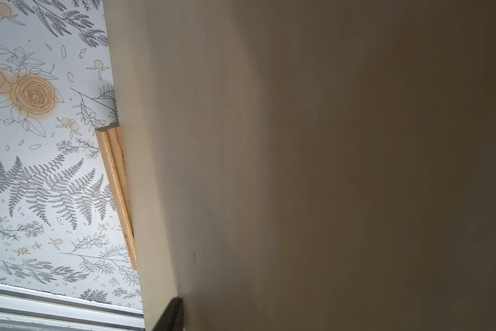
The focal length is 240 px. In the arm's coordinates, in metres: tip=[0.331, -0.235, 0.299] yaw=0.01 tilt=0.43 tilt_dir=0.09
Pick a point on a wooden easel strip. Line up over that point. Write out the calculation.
Wooden easel strip: pixel (107, 138)
Spot straight below the gripper: (142, 127)
Error right in the picture ~ -0.042 m
Error up in the picture ~ 0.006 m, ignoring height (the point only appears below the landing spot because of the viewpoint)
Picture right, in the arm's axes = (cos(yaw), sin(yaw)) = (cos(0.01), sin(0.01)) = (1.000, 0.010)
Picture up, in the arm's axes = (-sin(yaw), cos(yaw)) = (-0.010, 1.000)
Move = error right * picture right + error up * picture up = -0.042 * (1.000, 0.010) + 0.006 * (-0.010, 1.000) = (-0.042, 0.006) m
Target = tip + move = (0.331, -0.235) + (-0.042, 0.006) = (0.289, -0.229) m
Length of the move = sqrt((-0.042)**2 + 0.006**2) = 0.042 m
Lined up to begin with (within 0.02 m)? 0.042 >= 0.02, so no
